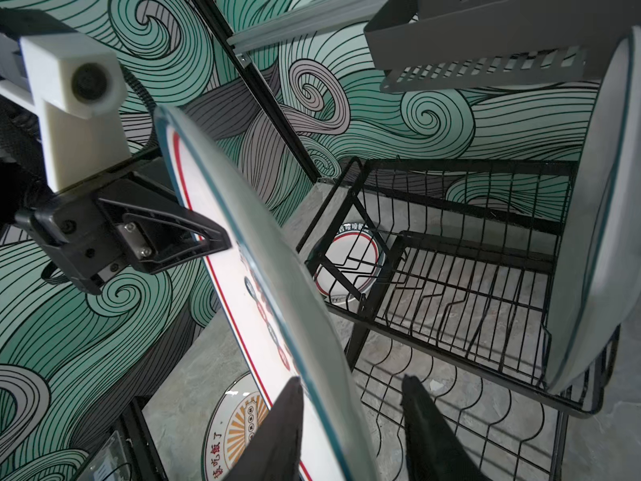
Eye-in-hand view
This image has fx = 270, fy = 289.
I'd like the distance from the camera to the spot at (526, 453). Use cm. I'd say 31.1 cm.
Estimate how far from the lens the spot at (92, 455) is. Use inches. The depth is 27.5 in.
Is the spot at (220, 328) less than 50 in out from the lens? yes
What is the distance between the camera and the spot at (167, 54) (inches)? I'd say 23.1 in.
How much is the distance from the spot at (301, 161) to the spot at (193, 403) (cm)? Best guess: 63.1 cm.
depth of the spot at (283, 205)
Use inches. I'd estimate 33.8 in.
